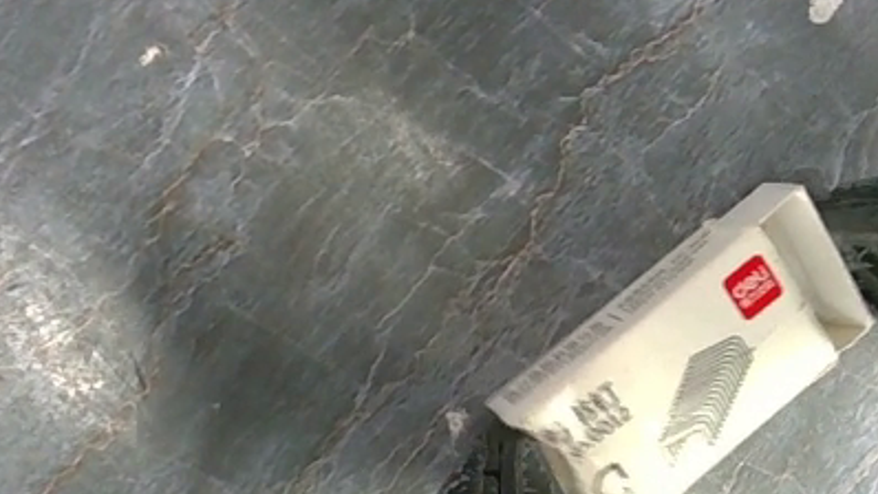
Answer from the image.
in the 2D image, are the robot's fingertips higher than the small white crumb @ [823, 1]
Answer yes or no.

No.

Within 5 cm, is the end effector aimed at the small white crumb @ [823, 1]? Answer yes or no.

No

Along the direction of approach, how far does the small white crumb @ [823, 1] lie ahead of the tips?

Measured along the approach axis, the fingertips are short of the small white crumb @ [823, 1] by 6.4 cm.

